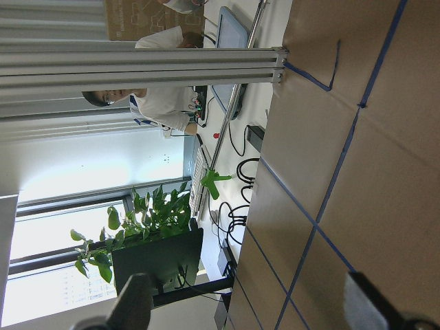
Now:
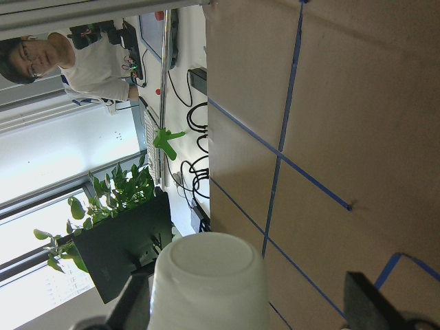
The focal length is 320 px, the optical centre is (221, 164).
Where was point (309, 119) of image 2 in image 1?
[348, 203]
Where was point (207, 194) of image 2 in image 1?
[240, 240]
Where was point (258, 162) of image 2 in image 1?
[294, 226]
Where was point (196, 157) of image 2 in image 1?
[237, 203]
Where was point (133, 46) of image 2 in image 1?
[203, 91]
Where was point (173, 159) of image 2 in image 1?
[215, 198]
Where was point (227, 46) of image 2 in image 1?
[287, 120]
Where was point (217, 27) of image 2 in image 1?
[282, 102]
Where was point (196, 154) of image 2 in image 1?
[237, 200]
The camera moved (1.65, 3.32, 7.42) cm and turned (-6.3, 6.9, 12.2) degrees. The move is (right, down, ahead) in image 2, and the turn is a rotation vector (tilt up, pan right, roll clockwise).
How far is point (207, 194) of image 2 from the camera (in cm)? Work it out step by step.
In image 1: (240, 240)
Lens distortion: small
With the camera's turn undone = (240, 240) rotated by (6.3, -6.9, -12.2) degrees = (213, 202)
Parallax in y = 202 - 194 = 8 px, too small to triangulate
Estimated depth ≈ 105.0 cm
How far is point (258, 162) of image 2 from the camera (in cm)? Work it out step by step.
In image 1: (294, 226)
Lens distortion: small
With the camera's turn undone = (294, 226) rotated by (6.3, -6.9, -12.2) degrees = (261, 177)
Parallax in y = 177 - 162 = 15 px
Pixels from centre = 177 - 164 = 13 px
Depth = (focal length * move down - pixels from centre * move ahead) / parallax = (320 * 3.32 - 13 * 7.42) / 15 = (1062.4 - 96.46) / 15 = 965.94 / 15 = 64.4 cm
